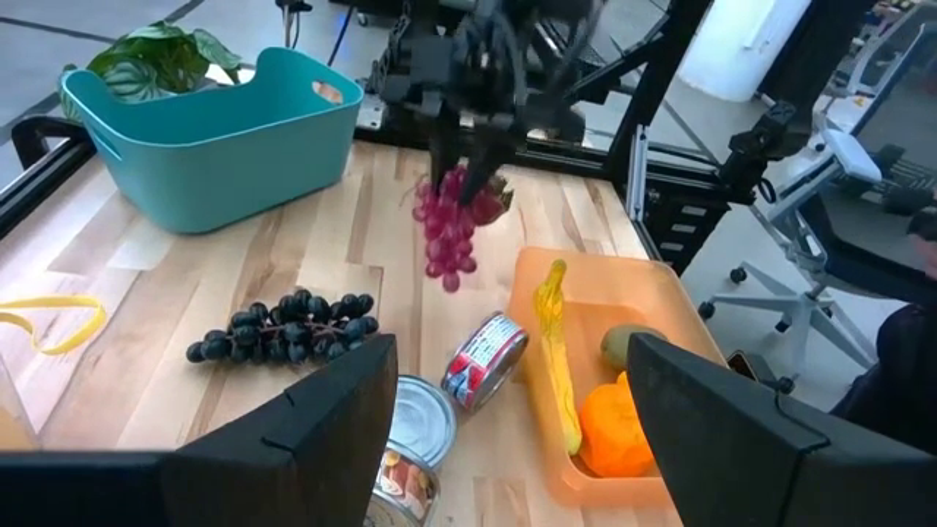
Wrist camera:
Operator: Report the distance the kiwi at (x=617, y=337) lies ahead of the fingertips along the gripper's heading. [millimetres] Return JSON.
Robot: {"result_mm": 343}
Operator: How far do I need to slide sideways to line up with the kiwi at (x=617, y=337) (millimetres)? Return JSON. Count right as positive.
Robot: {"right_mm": 139}
